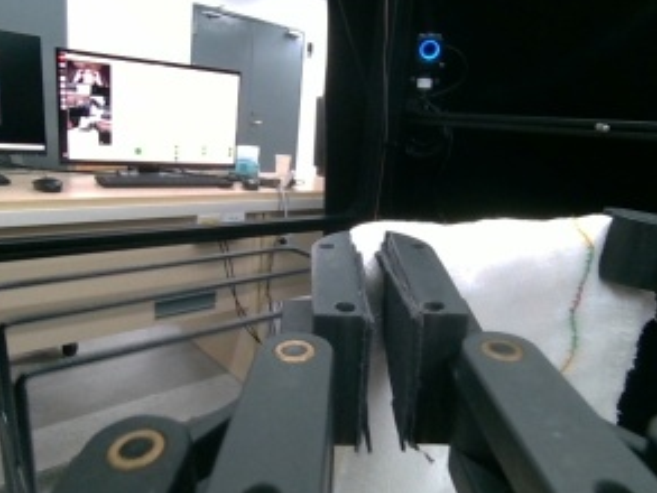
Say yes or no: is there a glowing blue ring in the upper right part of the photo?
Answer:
Yes, there is.
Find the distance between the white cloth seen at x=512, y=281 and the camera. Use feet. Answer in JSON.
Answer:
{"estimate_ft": 0.5}
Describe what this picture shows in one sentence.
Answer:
A dark robot gripper is in front of a white cloth with a colored stitched line, with a desk holding computer monitors in the background on the left.
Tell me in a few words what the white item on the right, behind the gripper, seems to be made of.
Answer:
Soft fabric, like terry cloth.
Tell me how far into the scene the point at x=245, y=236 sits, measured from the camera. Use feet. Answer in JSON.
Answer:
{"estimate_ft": 4.1}
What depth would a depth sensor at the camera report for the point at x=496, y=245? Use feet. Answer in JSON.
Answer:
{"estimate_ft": 0.5}
